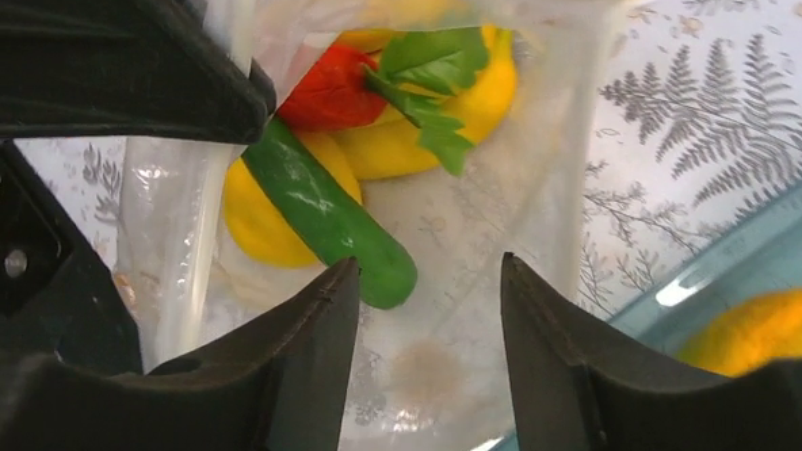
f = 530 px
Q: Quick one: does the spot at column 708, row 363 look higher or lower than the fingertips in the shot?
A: lower
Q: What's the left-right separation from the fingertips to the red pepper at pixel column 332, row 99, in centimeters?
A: 4.3 centimeters to the left
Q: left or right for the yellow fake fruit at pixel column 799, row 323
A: right
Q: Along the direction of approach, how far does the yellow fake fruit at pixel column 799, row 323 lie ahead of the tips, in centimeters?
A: approximately 1.4 centimeters
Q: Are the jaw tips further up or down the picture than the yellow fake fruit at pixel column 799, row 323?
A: up
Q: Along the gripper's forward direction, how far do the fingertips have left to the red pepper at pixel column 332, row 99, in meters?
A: approximately 0.098 meters
